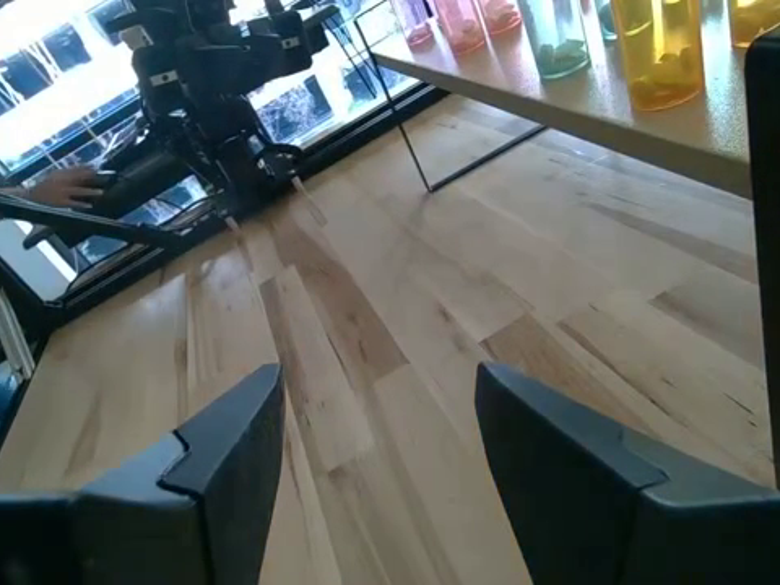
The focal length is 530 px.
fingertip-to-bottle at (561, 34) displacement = 0.087 m to the right, then 0.081 m up, then 0.159 m forward
